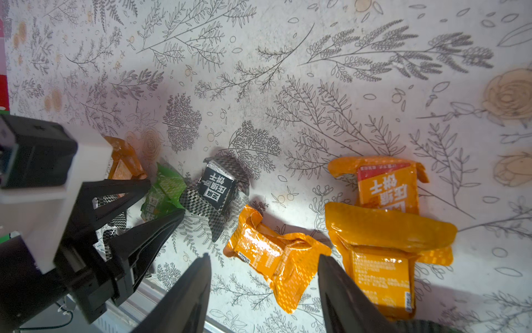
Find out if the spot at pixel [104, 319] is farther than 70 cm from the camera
no
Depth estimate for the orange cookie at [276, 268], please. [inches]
6.4 in
